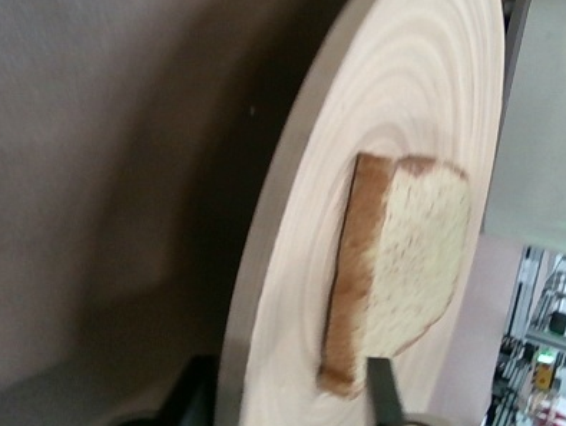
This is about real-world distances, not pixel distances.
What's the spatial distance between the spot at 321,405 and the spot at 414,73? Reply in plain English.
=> My estimate is 0.153m.
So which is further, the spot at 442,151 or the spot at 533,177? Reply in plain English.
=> I think the spot at 533,177.
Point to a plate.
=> 421,63
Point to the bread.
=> 414,243
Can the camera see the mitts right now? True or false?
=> False.
